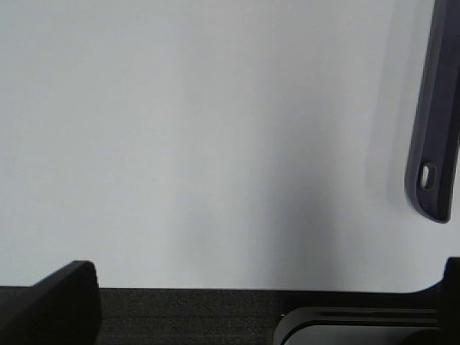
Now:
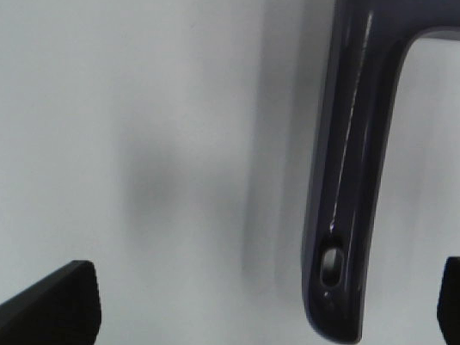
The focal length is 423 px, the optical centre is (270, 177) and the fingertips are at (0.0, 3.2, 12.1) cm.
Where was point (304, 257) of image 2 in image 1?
[410, 172]
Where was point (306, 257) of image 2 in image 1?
[413, 171]
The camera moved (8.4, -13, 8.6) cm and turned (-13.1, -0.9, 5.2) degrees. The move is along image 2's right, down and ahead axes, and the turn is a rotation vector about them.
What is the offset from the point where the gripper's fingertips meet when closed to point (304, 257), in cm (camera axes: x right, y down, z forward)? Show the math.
In image 1: (410, 172)
Lens distortion: small
Corrected for the turn = (410, 172) rotated by (13.1, 0.9, -5.2) degrees = (417, 59)
Shift in y = 59 − 257 = -198 px
Pixels from centre = 59 − 177 = -118 px
Depth = (focal length × move down − pixels from centre × move ahead) ÷ shift = (423 × (-13) − (-118) × 8.6) ÷ (-198) = (-5499 − (-1014.8)) ÷ (-198) = -4484.2 ÷ (-198) = 22.6 cm
Right of the camera = (x − centre x) × depth ÷ focal length = (304 − 270) × 22.6 ÷ 423 = 1.8 cm
Down from the camera = (y − centre y) × depth ÷ focal length = (257 − 177) × 22.6 ÷ 423 = 4.3 cm
From the fingertips = (right, down, depth) − fingertips = (1.8, 4.3, 22.6) − (0.0, 3.2, 12.1) = (1.8, 1.1, 10.5) cm
Would the fingertips close on that exact spot? no
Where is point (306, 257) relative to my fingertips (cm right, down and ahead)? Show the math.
In image 1: (413, 171)
Lens distortion: small
Corrected for the turn = (413, 171) rotated by (13.1, 0.9, -5.2) degrees = (420, 58)
Shift in y = 58 − 257 = -199 px
Pixels from centre = 58 − 177 = -119 px
Depth = (focal length × move down − pixels from centre × move ahead) ÷ shift = (423 × (-13) − (-119) × 8.6) ÷ (-199) = (-5499 − (-1023.4)) ÷ (-199) = -4475.6 ÷ (-199) = 22.5 cm
Right of the camera = (x − centre x) × depth ÷ focal length = (306 − 270) × 22.5 ÷ 423 = 1.9 cm
Down from the camera = (y − centre y) × depth ÷ focal length = (257 − 177) × 22.5 ÷ 423 = 4.3 cm
From the fingertips = (right, down, depth) − fingertips = (1.9, 4.3, 22.5) − (0.0, 3.2, 12.1) = (1.9, 1.1, 10.4) cm
Would the fingertips close on that exact spot? no
